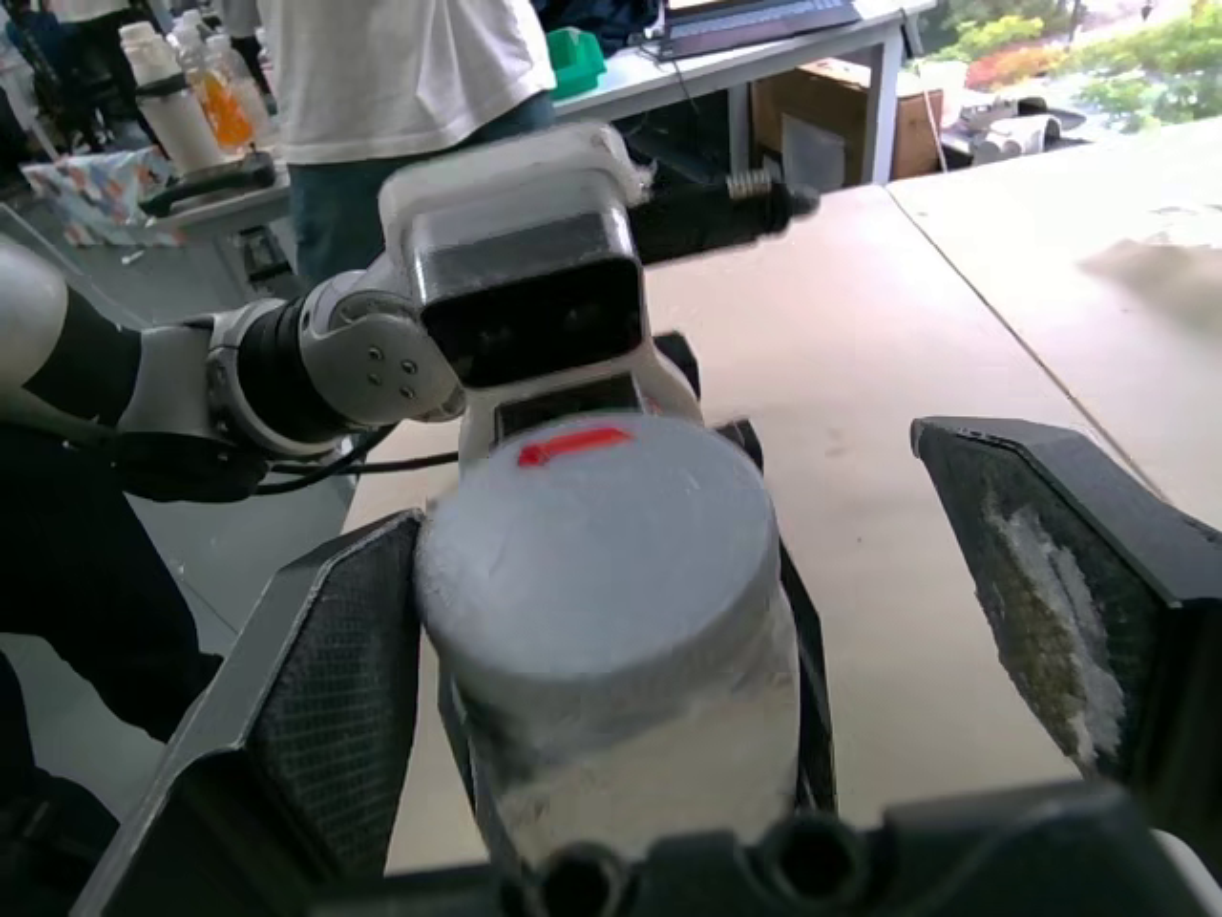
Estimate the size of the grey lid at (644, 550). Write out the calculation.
Physical size: about 4.3 cm
Edges: (418, 597), (775, 524)
Size in the image = sqrt((775 - 418)^2 + (597 - 524)^2) = 364 px
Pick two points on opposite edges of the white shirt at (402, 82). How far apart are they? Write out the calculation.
Physical size: about 34.8 cm
Edges: (275, 82), (554, 82)
Size in the image = 554 - 275 = 279 px
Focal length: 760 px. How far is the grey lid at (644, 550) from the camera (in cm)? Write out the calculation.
Depth = focal length * physical size / size in the image = 760 * 4.3 / 364 = 9.0 cm
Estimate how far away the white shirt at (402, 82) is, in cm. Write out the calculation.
Depth = focal length * physical size / size in the image = 760 * 34.8 / 279 = 94.8 cm
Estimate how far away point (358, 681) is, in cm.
7.5
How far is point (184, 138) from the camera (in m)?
1.093
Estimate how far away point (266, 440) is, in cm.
28.8
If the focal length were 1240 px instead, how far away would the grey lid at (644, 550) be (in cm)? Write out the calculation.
Depth = focal length * physical size / size in the image = 1240 * 4.3 / 364 = 14.6 cm
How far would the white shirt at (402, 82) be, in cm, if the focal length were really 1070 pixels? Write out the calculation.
Depth = focal length * physical size / size in the image = 1070 * 34.8 / 279 = 133.5 cm
